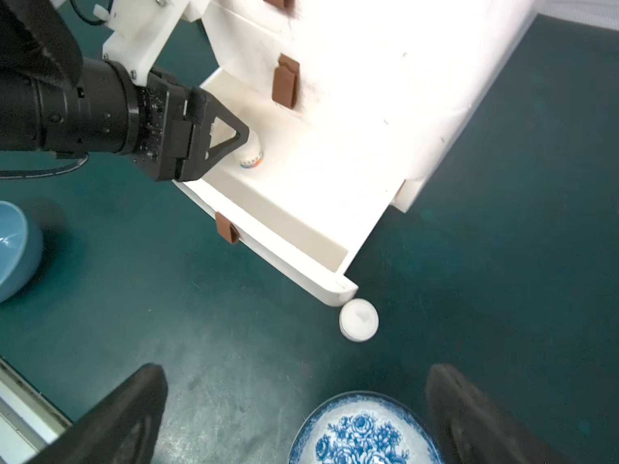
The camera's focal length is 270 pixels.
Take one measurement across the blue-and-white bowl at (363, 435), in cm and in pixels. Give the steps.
Physical size: about 9.6 cm
Edges: (298, 433), (426, 433)
Apparent size = 426 - 298 = 128 px
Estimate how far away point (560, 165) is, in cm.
33.3
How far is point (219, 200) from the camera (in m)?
0.25
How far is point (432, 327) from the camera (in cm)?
27.5
